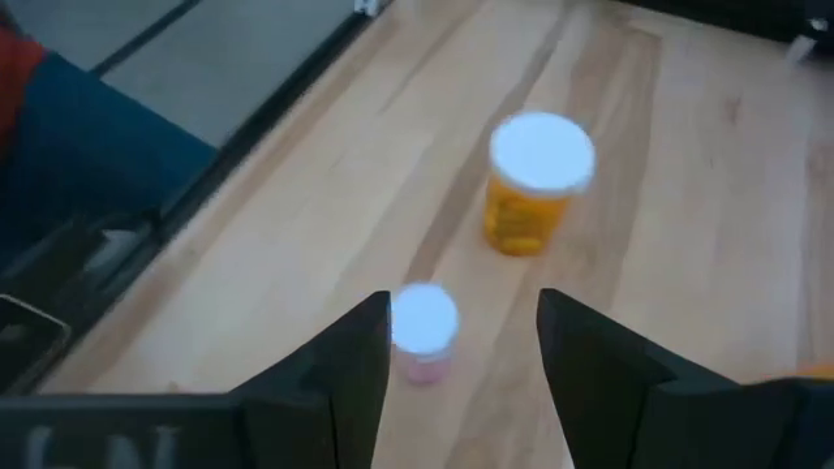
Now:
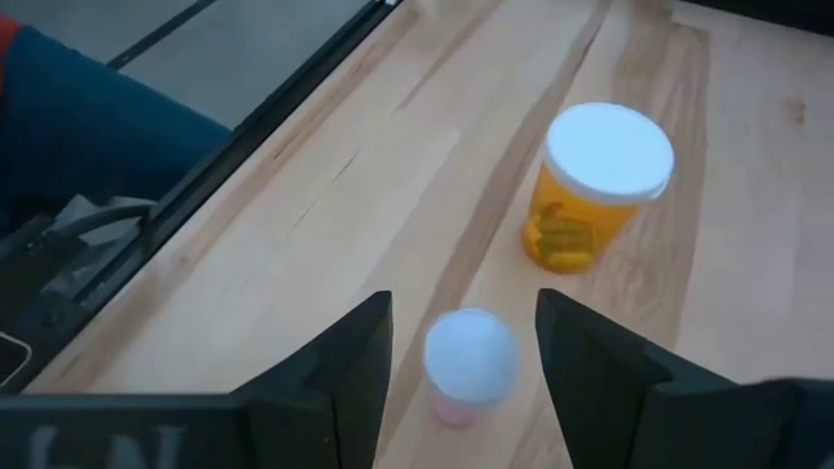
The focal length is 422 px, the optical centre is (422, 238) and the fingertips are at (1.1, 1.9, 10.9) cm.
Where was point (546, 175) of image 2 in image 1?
[492, 175]
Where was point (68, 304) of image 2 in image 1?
[92, 291]
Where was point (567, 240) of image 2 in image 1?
[520, 228]
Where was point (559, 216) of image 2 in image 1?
[514, 208]
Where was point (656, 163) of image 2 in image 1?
[577, 162]
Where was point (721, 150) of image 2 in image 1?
[661, 146]
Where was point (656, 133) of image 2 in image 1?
[580, 137]
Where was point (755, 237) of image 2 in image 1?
[685, 223]
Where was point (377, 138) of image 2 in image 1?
[359, 141]
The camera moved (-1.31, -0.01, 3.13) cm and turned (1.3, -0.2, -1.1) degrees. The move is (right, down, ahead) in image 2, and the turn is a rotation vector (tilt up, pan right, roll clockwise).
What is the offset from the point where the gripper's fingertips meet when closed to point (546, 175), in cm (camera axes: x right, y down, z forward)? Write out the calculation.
In image 1: (492, 175)
Lens distortion: small
Corrected for the turn = (492, 175) rotated by (-1.3, 0.2, 1.1) degrees = (494, 186)
Parallax in x = 494 − 546 = -52 px
Pixels from centre = 494 − 422 = 72 px
Depth = (focal length × move right − pixels from centre × move ahead) ÷ parallax = (422 × (-1.31) − 72 × 3.13) ÷ (-52) = (-552.82 − 225.36) ÷ (-52) = -778.18 ÷ (-52) = 15.0 cm
Right of the camera = (x − centre x) × depth ÷ focal length = (546 − 422) × 15.0 ÷ 422 = 4.4 cm
Down from the camera = (y − centre y) × depth ÷ focal length = (175 − 238) × 15.0 ÷ 422 = -2.2 cm
Offset = (right, down, depth) − fingertips = (4.4, -2.2, 15.0) − (1.1, 1.9, 10.9) = (3.3, -4.1, 4.1) cm
Would the fingertips close on that exact spot? no
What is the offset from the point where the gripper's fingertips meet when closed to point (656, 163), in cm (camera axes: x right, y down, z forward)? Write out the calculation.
In image 1: (577, 162)
Lens distortion: small
Corrected for the turn = (577, 162) rotated by (-1.3, 0.2, 1.1) degrees = (579, 175)
Parallax in x = 579 − 656 = -77 px
Pixels from centre = 579 − 422 = 157 px
Depth = (focal length × move right − pixels from centre × move ahead) ÷ parallax = (422 × (-1.31) − 157 × 3.13) ÷ (-77) = (-552.82 − 491.41) ÷ (-77) = -1044.23 ÷ (-77) = 13.6 cm
Right of the camera = (x − centre x) × depth ÷ focal length = (656 − 422) × 13.6 ÷ 422 = 7.5 cm
Down from the camera = (y − centre y) × depth ÷ focal length = (163 − 238) × 13.6 ÷ 422 = -2.4 cm
Offset = (right, down, depth) − fingertips = (7.5, -2.4, 13.6) − (1.1, 1.9, 10.9) = (6.4, -4.3, 2.7) cm
Would the fingertips close on that exact spot? no
